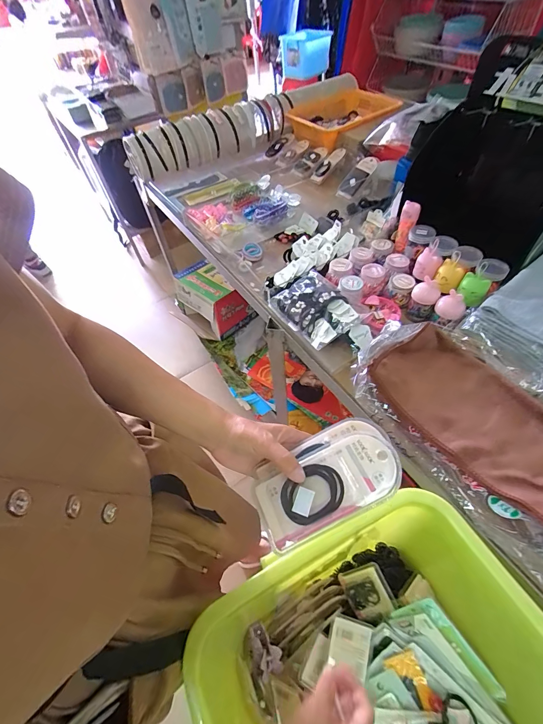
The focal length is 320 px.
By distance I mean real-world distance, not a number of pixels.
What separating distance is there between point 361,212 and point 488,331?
1.698ft

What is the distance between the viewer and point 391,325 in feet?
2.066

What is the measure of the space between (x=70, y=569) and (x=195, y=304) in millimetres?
1236

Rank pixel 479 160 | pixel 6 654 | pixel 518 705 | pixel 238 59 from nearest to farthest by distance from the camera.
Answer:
pixel 6 654 < pixel 518 705 < pixel 479 160 < pixel 238 59

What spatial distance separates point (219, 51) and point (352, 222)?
5.029 ft

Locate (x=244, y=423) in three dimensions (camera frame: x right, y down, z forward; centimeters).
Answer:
(-2.8, 6.5, 33.9)

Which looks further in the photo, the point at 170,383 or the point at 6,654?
the point at 170,383

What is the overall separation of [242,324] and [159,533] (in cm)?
118.4

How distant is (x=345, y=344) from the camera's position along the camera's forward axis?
2.143 feet

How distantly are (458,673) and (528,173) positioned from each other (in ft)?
3.032

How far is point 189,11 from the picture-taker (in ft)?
4.573

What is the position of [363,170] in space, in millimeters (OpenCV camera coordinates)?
(293, -607, 1013)

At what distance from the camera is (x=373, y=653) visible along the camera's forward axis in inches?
19.54

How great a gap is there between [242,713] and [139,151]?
139.2cm

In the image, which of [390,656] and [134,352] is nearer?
[134,352]

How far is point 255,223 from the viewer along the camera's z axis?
3.098 ft

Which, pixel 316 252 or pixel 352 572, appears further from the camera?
pixel 316 252

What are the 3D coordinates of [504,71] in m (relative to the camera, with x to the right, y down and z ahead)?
(0.411, -0.513, 0.563)

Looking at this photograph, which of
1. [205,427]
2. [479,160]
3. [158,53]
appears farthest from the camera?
[158,53]

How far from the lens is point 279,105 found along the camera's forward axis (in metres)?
1.245

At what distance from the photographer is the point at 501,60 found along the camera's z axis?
56.0 centimetres

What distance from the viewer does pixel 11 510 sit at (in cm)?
15.8

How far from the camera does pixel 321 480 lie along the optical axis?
31.4cm
